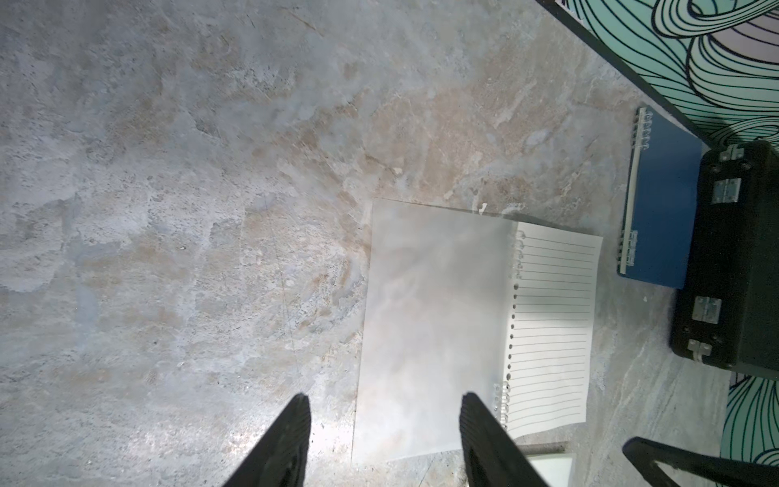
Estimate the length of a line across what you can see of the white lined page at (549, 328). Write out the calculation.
Real size ≈ 21.2 cm
Opposite edges: (540, 431), (558, 230)
Size in pixels = sqrt((558 - 540)^2 + (431 - 230)^2) = 202 px
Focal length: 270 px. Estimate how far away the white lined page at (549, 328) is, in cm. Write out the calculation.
Depth = focal length * real size / size in pixels = 270 * 21.2 / 202 = 28.3 cm
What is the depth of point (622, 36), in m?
0.33
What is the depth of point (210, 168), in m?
0.19
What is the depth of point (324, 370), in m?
0.22
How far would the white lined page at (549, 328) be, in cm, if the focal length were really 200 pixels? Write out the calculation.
Depth = focal length * real size / size in pixels = 200 * 21.2 / 202 = 21.0 cm
